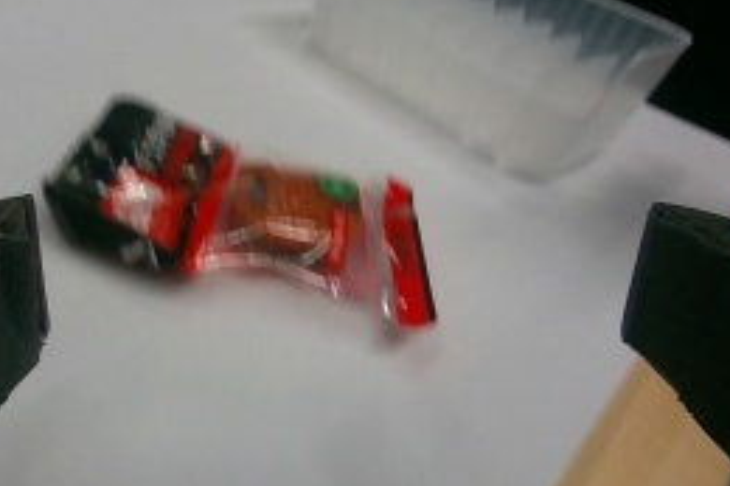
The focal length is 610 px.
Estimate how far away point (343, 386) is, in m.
0.214
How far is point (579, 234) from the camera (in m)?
0.341
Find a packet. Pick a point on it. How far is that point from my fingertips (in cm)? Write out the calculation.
Where the fingertips would meet: pixel (330, 243), depth ≈ 11.4 cm
Packet: pixel (189, 209), depth ≈ 24.8 cm
Ahead = object depth - fingertip depth = 24.8 - 11.4 = 13.4 cm
Right of the fingertips ≈ -4.6 cm
Down from the fingertips ≈ -0.5 cm
Total distance = √(ahead² + right² + down²) = √(13.4² + (-4.6)² + (-0.5)²) = 14.2 cm
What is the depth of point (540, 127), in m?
0.354
